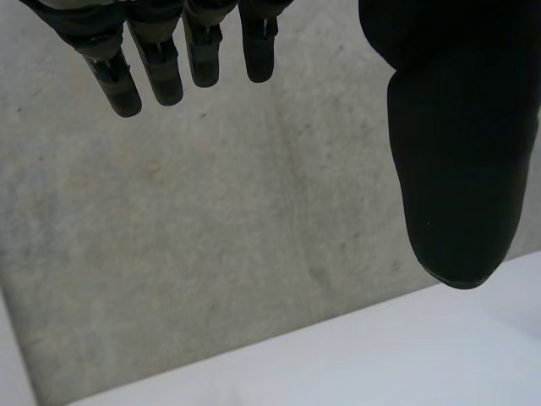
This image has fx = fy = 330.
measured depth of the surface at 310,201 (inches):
28.3
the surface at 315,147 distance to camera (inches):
28.1
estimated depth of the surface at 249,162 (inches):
27.1
